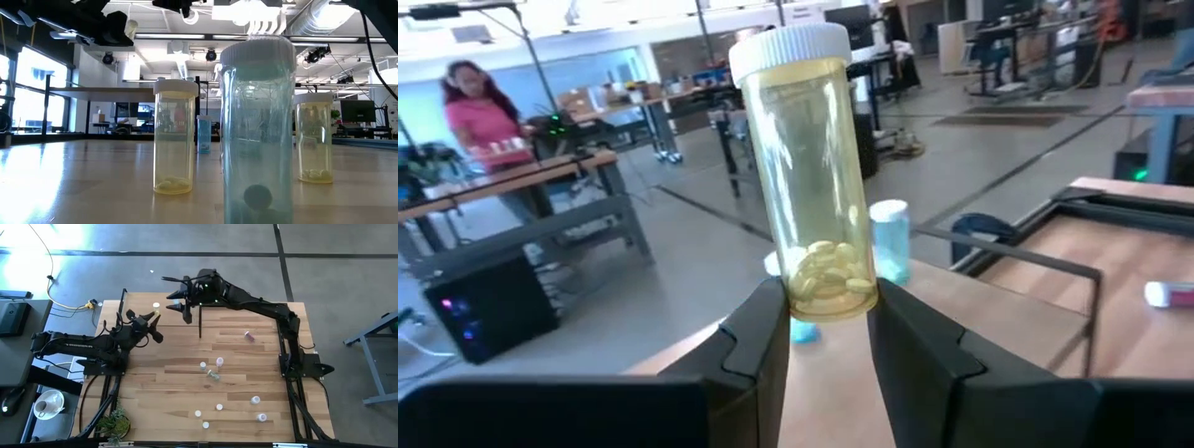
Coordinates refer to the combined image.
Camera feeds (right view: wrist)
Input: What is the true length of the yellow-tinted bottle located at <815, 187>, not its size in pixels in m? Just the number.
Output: 0.067
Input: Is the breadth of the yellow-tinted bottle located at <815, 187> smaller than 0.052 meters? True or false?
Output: True
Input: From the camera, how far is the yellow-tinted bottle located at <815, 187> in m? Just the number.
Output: 0.094
